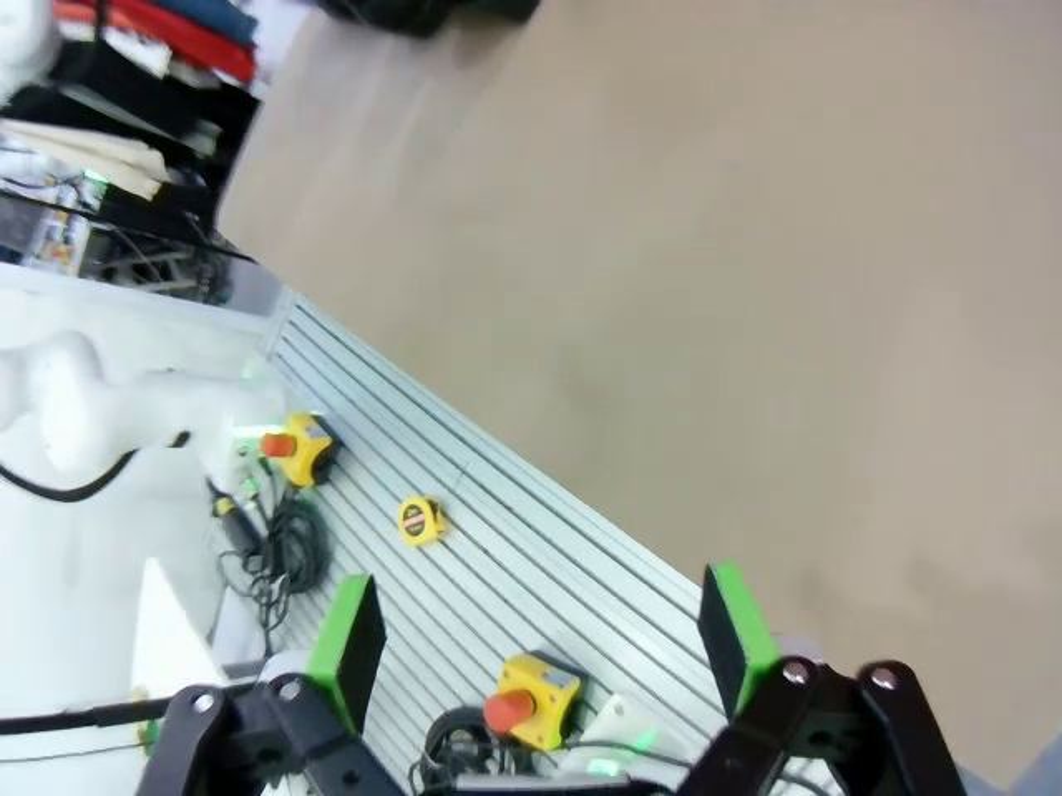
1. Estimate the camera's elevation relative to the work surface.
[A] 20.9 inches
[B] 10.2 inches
[A] 20.9 inches
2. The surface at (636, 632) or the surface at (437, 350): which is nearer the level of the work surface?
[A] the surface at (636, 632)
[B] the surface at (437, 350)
[A] the surface at (636, 632)
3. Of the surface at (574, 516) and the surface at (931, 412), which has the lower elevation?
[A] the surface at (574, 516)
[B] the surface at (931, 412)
[A] the surface at (574, 516)
